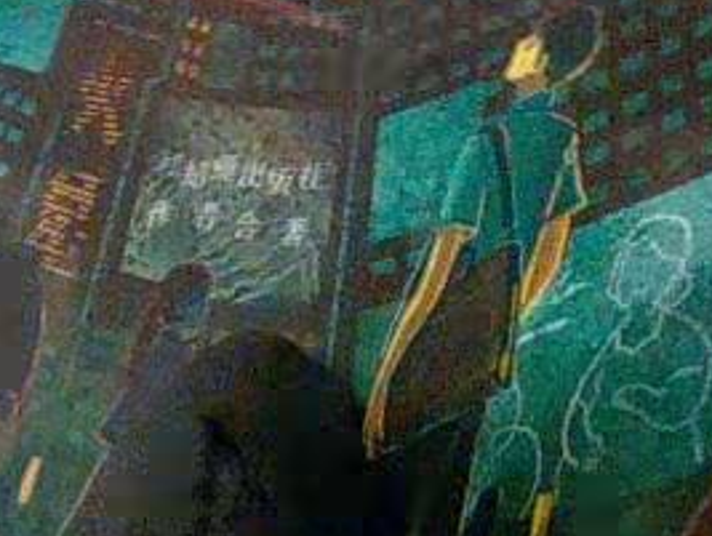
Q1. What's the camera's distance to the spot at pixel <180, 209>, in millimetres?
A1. The spot at pixel <180, 209> sits about 129mm away.

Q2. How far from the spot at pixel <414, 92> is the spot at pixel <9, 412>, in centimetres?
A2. approx 6.1cm

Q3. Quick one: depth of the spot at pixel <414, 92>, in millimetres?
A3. That's 117mm.

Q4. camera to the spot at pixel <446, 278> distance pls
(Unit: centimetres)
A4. 10.5cm.

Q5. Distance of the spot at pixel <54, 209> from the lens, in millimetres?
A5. That's 136mm.

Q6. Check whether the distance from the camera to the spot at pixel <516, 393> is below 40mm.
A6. nope

